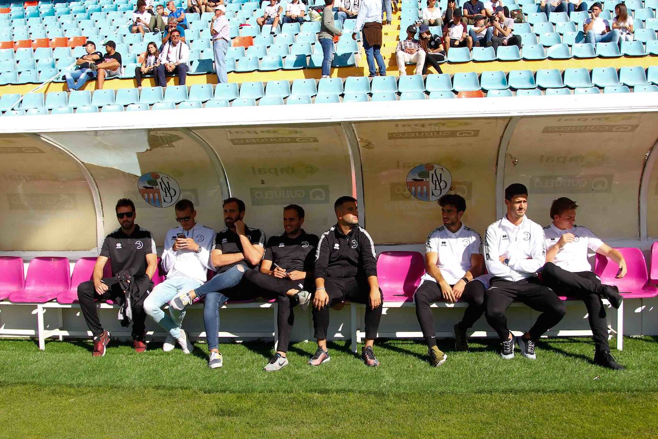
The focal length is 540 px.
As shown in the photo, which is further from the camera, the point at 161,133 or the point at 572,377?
the point at 161,133

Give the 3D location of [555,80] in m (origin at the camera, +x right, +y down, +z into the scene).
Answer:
(3.47, -2.12, 8.23)

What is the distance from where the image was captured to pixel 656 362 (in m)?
3.99

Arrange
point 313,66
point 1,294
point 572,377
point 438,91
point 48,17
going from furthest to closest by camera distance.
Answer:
point 48,17
point 313,66
point 438,91
point 1,294
point 572,377

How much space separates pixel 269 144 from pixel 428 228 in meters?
1.78

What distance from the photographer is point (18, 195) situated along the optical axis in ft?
19.3

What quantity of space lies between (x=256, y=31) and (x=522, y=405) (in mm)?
10118

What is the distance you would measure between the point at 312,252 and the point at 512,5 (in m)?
8.75

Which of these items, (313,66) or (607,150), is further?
(313,66)

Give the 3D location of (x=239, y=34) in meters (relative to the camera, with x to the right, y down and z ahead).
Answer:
(-1.93, -4.00, 11.61)

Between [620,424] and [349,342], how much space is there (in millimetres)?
2347

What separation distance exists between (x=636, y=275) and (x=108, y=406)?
14.7 ft

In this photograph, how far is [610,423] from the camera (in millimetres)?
3006

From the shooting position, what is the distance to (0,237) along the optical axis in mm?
5992

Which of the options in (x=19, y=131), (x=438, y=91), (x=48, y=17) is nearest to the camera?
(x=19, y=131)

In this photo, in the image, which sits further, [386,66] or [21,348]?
[386,66]

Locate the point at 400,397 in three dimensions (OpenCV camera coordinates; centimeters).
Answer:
(46, 116, 350)

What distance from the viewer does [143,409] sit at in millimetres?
3432

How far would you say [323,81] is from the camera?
8.56 metres

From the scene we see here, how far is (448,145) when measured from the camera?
5004 mm

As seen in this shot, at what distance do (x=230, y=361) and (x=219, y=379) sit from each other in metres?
0.44

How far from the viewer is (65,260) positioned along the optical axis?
5.54 metres

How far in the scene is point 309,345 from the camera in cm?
479
